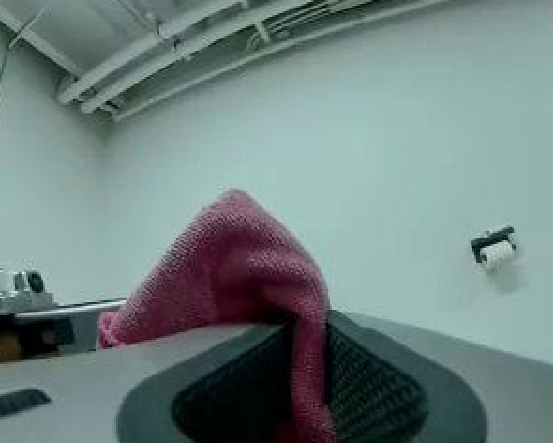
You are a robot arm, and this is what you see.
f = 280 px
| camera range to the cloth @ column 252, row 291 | 0.107m |
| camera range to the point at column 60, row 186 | 1.676m |
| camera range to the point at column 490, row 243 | 0.956m |
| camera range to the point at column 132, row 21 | 1.574m |
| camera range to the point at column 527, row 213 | 0.969m |
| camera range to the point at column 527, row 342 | 0.891m |
